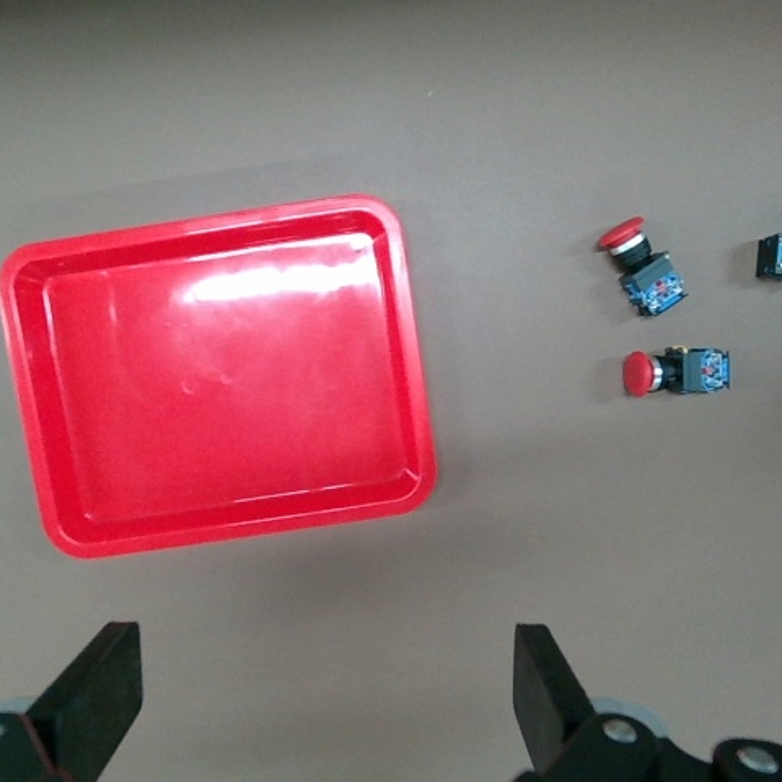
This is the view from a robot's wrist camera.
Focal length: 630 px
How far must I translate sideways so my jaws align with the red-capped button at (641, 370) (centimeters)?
right by 23.5
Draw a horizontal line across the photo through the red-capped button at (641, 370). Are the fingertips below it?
yes
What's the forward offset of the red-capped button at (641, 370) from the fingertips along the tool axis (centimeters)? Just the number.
36.2
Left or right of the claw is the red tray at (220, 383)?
left
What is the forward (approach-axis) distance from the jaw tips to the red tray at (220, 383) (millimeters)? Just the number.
382
